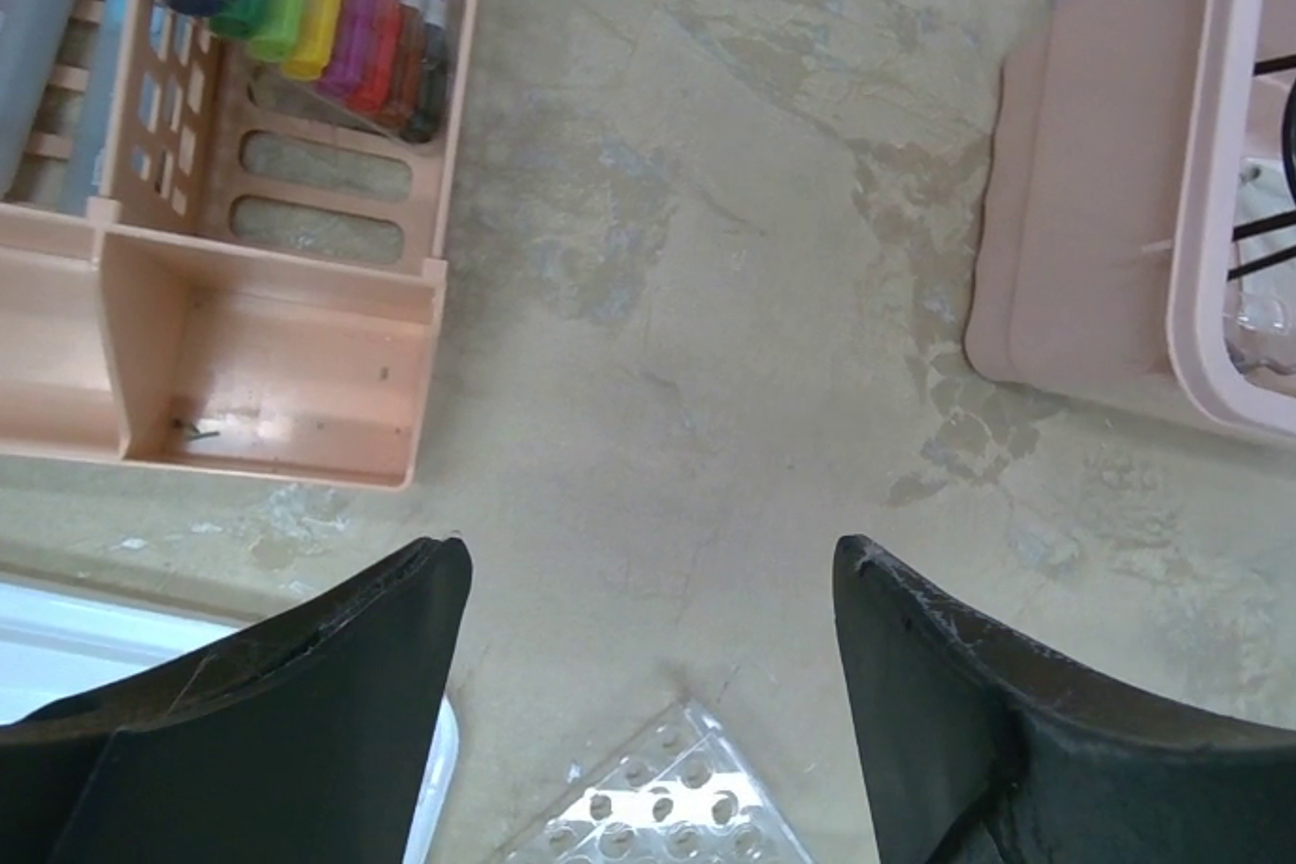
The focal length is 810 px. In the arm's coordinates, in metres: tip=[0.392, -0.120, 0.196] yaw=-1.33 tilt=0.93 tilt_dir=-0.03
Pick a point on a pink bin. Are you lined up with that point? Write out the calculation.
Pink bin: at (1138, 119)
Going straight down, the gripper lands at: (507, 504)
Offset right in the picture ≈ 0.207 m
Offset up in the picture ≈ 0.141 m
Picture right, in the arm's axes = (cos(yaw), sin(yaw)) = (cos(-1.33), sin(-1.33)) = (0.238, -0.971)
Picture up, in the arm's axes = (-sin(yaw), cos(yaw)) = (0.971, 0.238)
Move = offset right * picture right + offset up * picture up = 0.207 * (0.238, -0.971) + 0.141 * (0.971, 0.238) = (0.186, -0.167) m
New position = tip + move = (0.392, -0.120) + (0.186, -0.167) = (0.578, -0.287) m
Distance to move = sqrt(0.186^2 + (-0.167)^2) = 0.250 m
Lined up (within 0.02 m)? 0.250 >= 0.02, so no
